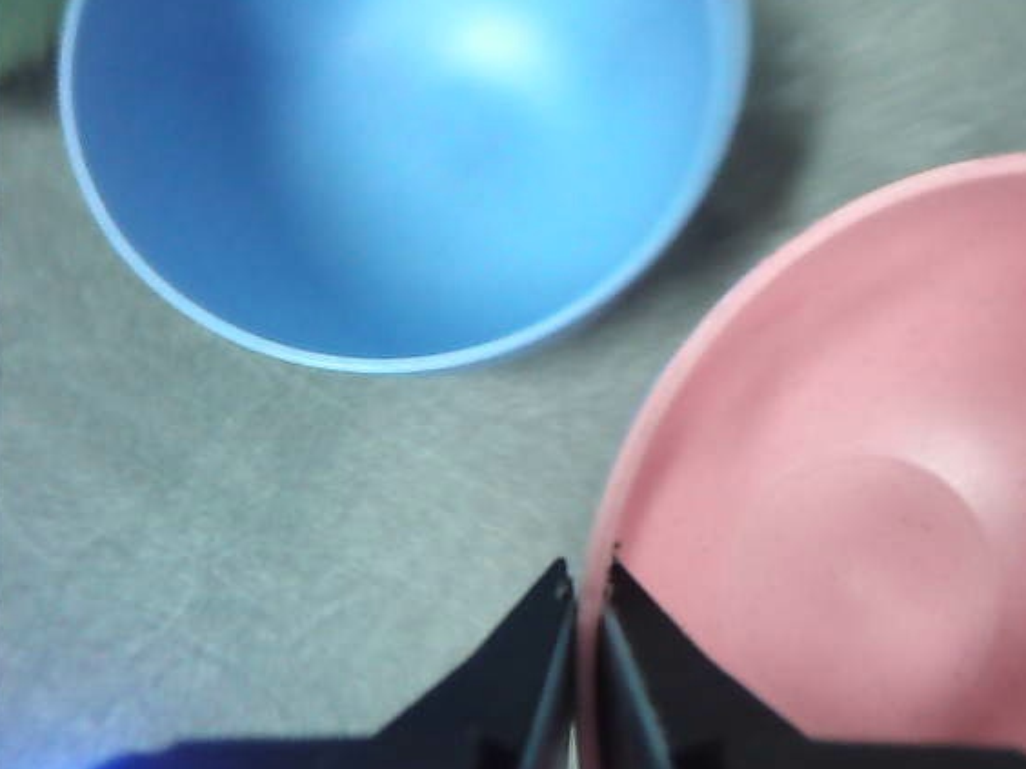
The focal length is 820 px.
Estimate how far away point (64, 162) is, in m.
0.253
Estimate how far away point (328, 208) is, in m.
0.229
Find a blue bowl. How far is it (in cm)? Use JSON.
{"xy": [359, 179], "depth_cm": 23.6}
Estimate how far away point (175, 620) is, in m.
0.230
